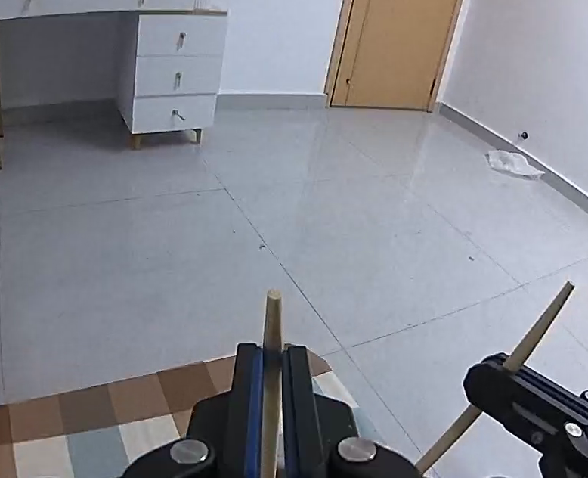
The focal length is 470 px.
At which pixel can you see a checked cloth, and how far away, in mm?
[89, 434], 444 mm

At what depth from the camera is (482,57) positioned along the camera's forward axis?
2672mm

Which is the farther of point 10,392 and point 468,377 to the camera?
point 10,392

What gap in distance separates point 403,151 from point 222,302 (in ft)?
4.828

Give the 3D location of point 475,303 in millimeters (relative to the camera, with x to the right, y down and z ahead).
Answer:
(567, 198, 1367)

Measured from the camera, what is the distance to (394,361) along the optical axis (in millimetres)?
1111

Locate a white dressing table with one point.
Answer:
(118, 32)

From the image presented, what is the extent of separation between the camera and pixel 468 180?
85.74 inches

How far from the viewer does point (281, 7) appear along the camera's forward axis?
2.125m

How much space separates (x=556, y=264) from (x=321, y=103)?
5.096 ft

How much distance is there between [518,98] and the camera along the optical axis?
251.6 cm

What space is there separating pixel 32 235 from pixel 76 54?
99.2cm

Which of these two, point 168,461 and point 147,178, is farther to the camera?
point 147,178

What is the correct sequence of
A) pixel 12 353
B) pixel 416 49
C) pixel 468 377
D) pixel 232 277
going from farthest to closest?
pixel 416 49
pixel 232 277
pixel 12 353
pixel 468 377

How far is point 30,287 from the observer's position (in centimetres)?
105.2

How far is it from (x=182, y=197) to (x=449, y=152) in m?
1.552

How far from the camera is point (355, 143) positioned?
2.241 meters

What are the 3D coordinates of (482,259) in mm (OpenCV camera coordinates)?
(682, 73, 1590)

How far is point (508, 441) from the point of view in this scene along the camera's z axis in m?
0.951
